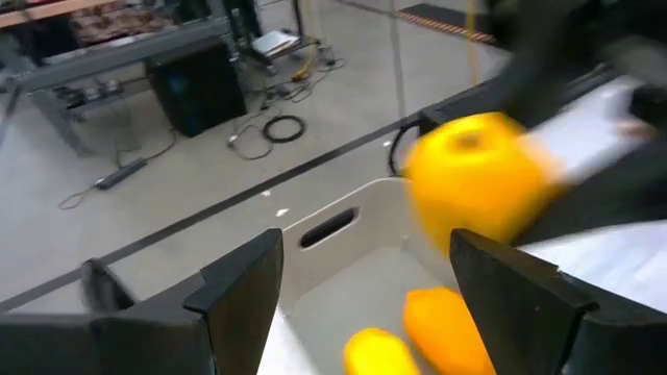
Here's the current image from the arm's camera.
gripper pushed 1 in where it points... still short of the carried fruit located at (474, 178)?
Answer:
No
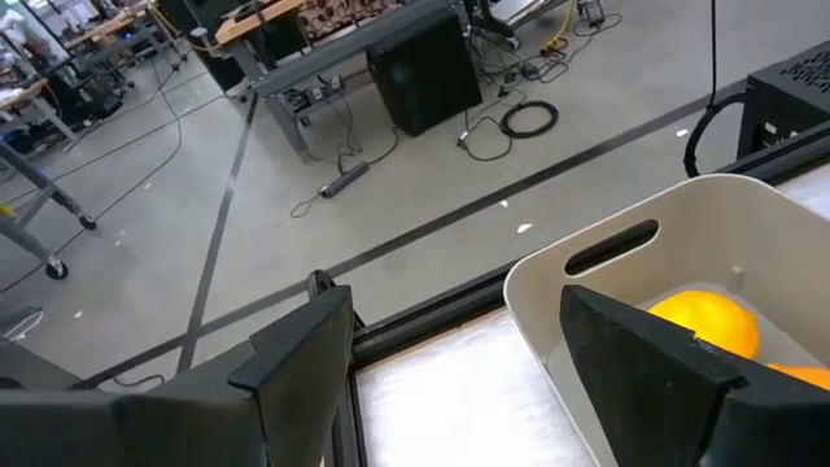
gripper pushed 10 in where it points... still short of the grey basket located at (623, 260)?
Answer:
No
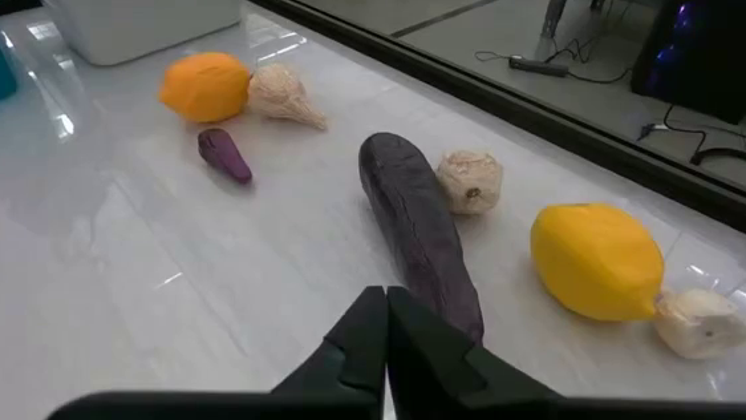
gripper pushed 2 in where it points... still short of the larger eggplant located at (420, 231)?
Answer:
Yes
